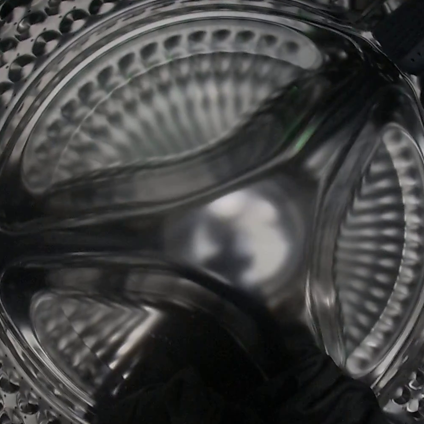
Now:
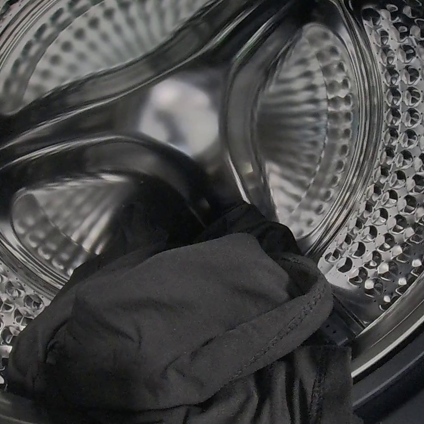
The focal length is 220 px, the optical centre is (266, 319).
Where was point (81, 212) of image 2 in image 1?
[115, 337]
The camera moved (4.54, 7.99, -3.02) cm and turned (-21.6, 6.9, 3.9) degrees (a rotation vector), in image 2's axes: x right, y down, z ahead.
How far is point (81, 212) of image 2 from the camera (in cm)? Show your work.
In image 1: (115, 337)
Lens distortion: too large to triangulate
Depth ≈ 17.9 cm
